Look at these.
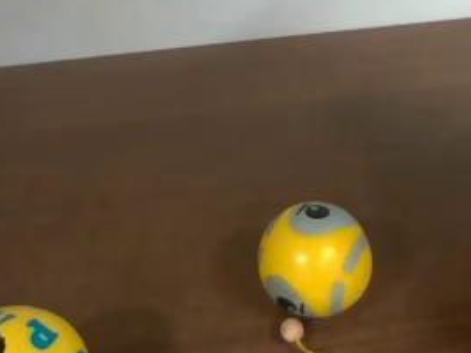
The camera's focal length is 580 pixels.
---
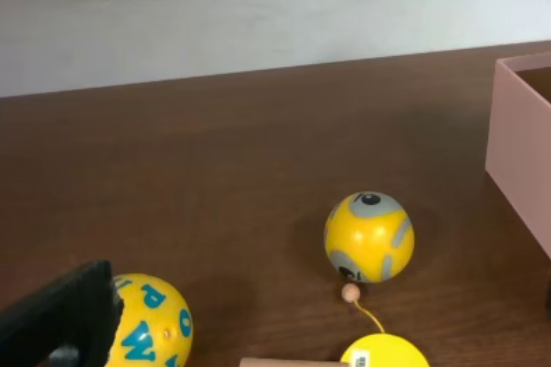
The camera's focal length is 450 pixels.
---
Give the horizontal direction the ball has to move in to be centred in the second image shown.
left
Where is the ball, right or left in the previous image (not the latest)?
right
